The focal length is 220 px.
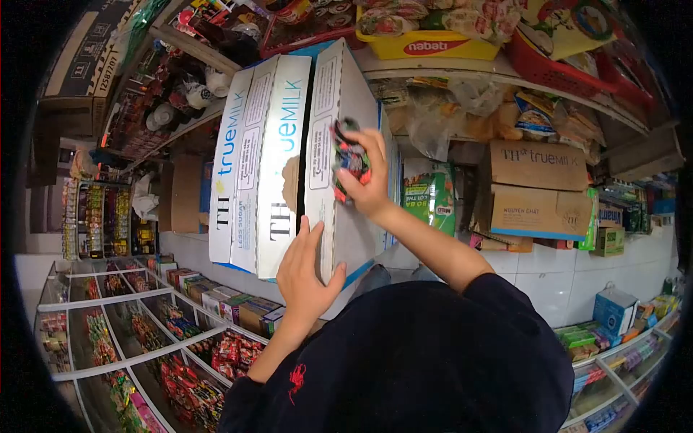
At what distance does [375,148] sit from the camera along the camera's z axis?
0.255 meters

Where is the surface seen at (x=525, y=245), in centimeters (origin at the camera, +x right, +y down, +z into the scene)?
(72.6, 11.3, 72.1)

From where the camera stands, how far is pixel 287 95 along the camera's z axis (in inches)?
12.51

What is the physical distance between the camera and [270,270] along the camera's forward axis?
317mm

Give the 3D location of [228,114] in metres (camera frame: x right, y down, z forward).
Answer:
(-0.244, -0.205, 0.350)

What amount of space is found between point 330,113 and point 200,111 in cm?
66.8

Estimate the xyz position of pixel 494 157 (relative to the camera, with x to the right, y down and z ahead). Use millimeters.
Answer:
(464, -201, 601)

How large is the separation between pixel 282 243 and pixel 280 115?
0.204 meters

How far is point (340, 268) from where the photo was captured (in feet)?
0.916

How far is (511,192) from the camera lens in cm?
57.5

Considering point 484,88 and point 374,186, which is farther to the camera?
point 484,88

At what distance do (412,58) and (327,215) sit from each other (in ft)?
1.195

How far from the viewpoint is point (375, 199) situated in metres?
0.272

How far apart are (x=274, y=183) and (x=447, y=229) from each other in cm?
86.0

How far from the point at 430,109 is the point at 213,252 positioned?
742 millimetres

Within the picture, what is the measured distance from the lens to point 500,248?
0.801 m

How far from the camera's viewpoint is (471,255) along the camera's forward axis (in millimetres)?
296

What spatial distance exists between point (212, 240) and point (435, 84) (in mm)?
806

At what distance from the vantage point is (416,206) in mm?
1017
